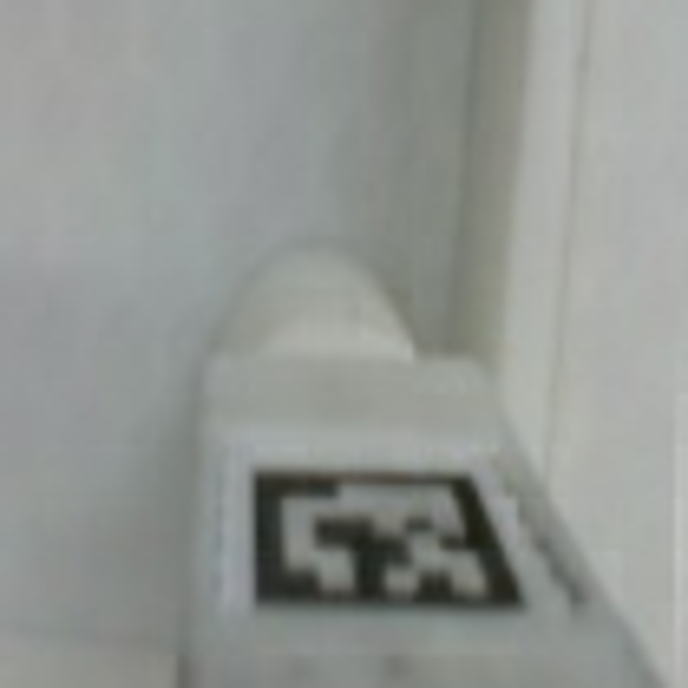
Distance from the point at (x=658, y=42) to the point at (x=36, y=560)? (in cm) About 9.5 cm.
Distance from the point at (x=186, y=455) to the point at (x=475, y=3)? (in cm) About 5.6 cm.
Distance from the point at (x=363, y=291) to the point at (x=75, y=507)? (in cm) About 4.7 cm.
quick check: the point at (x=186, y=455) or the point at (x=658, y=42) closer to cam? The point at (x=658, y=42).
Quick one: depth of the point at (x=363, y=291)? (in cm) About 14.2 cm.
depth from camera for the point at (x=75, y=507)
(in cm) About 15.2 cm.
